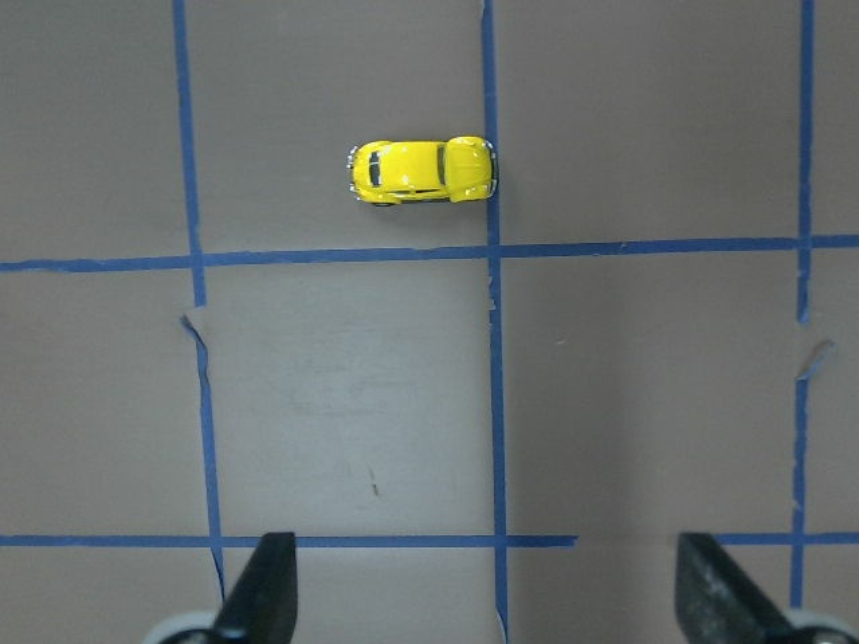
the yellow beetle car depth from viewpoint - 0.455 m.
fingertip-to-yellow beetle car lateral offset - Left 0.045 m.
